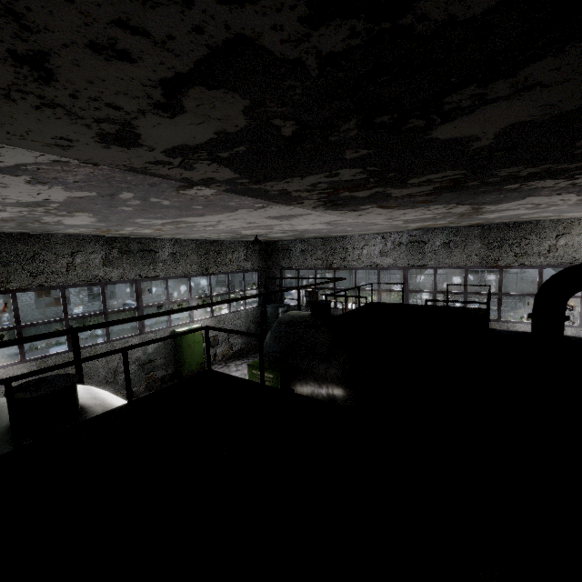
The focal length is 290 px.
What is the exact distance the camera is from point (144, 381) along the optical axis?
13.1 metres

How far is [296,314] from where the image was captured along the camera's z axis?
417 inches

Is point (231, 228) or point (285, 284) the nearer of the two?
point (231, 228)

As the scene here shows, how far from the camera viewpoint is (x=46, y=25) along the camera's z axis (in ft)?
4.49

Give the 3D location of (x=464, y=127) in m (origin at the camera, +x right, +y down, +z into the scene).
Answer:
(1.60, -1.50, 2.68)

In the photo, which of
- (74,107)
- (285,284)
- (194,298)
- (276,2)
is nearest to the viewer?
(276,2)

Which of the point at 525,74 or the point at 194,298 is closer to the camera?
the point at 525,74

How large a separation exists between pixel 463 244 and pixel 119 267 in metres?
15.1

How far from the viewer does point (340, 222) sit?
988cm

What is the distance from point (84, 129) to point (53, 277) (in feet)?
33.8

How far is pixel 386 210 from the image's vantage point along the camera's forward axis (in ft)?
24.9

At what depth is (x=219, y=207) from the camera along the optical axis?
248 inches

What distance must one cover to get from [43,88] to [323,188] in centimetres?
372

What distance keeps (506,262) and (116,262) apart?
1641 centimetres

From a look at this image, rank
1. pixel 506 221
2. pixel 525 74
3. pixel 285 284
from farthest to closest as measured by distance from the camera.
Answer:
pixel 285 284, pixel 506 221, pixel 525 74

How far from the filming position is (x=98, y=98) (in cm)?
199

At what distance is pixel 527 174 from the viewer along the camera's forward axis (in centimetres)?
443

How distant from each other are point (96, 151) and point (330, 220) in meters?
7.17

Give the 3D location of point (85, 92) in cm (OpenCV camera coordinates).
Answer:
(-135, -131, 191)

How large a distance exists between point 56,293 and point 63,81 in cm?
5022

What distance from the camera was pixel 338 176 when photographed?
4.19 m

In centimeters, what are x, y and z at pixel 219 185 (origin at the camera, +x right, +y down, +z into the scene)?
(-108, -160, 440)

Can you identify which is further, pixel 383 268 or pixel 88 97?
pixel 383 268
